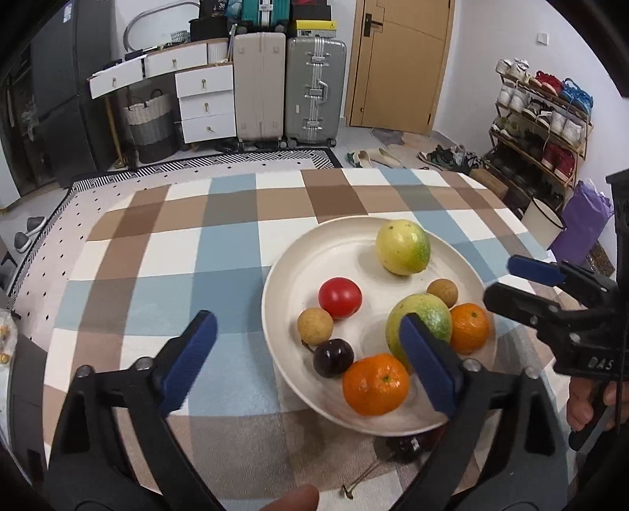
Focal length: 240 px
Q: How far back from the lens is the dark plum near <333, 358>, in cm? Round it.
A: Approx. 14 cm
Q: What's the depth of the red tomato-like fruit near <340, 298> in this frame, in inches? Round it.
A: Approx. 7 in
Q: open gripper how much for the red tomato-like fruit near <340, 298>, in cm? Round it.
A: Approx. 3 cm
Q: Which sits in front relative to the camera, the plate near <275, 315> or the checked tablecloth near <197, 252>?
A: The plate
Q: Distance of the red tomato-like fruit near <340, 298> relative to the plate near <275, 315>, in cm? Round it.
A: Approx. 5 cm
